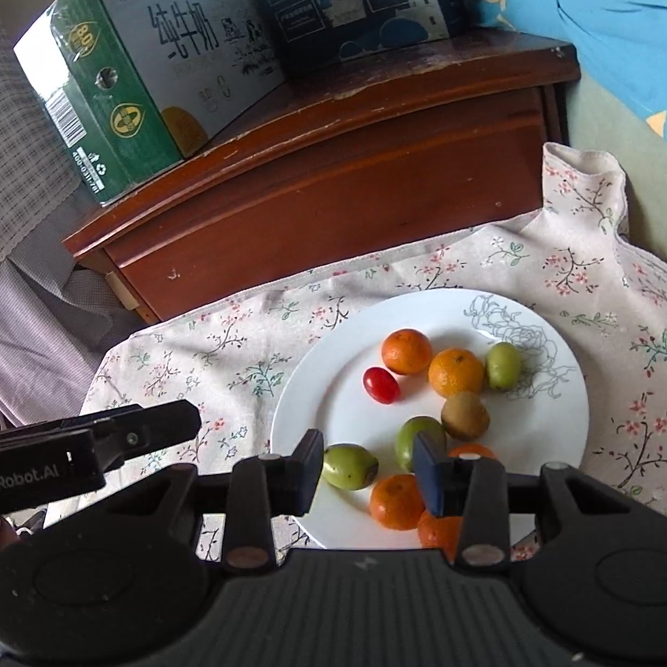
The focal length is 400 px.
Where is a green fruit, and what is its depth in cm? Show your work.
Pixel: (350, 466)
Endpoints: (348, 492), (353, 443)
Apparent span = √((353 − 348)² + (492 − 443)²) = 49 px
Physical span ≈ 2.9 cm
Distance = focal length × physical span / apparent span = 400 × 2.9 / 49 = 23.7 cm
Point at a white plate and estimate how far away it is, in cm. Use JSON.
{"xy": [559, 430], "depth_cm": 20.4}
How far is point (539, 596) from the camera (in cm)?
4.5
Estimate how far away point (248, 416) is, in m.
0.300
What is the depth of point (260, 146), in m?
0.266
